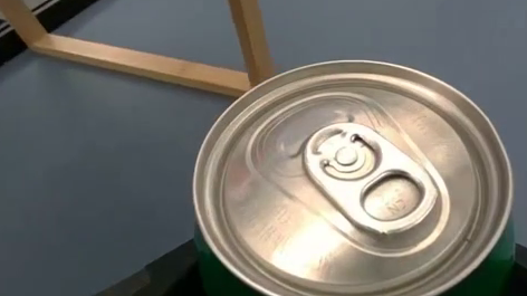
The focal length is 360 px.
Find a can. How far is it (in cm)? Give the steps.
Location: (353, 188)
Opposite edges: (197, 220), (509, 216)
Size in pixels = sqrt((509 - 197)**2 + (220 - 216)**2) = 312 px
Physical size ~ 5.9 cm
Depth = focal length * physical size / size in pixels = 360 * 5.9 / 312 = 6.8 cm
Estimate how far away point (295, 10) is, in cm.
38.3
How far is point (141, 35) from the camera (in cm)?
37.1
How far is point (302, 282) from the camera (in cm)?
6.4
